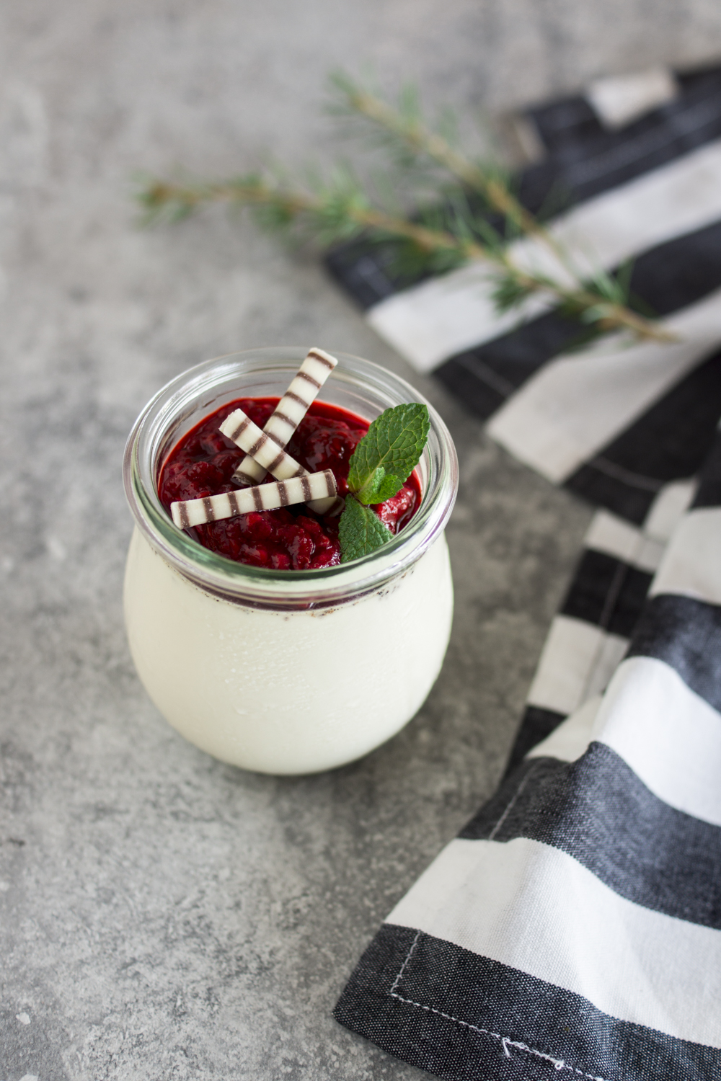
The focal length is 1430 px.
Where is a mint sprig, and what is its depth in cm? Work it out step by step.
Pixel: (381, 476)
Opposite edges: (344, 562), (411, 402)
Span in the image = √((411 − 344)² + (562 − 402)²) = 173 px
Physical span ≈ 3.4 cm
Distance = focal length × physical span / span in the image = 1430 × 3.4 / 173 = 28.1 cm
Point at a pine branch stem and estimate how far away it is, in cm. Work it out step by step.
Pixel: (400, 228)
Opposite edges: (149, 185), (673, 336)
Span in the image = √((673 − 149)² + (336 − 185)²) = 545 px
Physical span ≈ 17.1 cm
Distance = focal length × physical span / span in the image = 1430 × 17.1 / 545 = 44.9 cm
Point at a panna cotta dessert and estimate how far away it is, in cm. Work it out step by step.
Pixel: (287, 559)
Opposite edges: (287, 348), (290, 773)
Span in the image = √((290 − 287)² + (773 − 348)²) = 425 px
Physical span ≈ 8.8 cm
Distance = focal length × physical span / span in the image = 1430 × 8.8 / 425 = 29.6 cm
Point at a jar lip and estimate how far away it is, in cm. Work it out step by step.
Pixel: (263, 576)
Opposite edges: (123, 460), (448, 512)
Span in the image = √((448 − 123)² + (512 − 460)²) = 329 px
Physical span ≈ 6.6 cm
Distance = focal length × physical span / span in the image = 1430 × 6.6 / 329 = 28.7 cm
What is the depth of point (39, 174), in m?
0.478
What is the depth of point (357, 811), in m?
0.339
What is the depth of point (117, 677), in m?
0.360
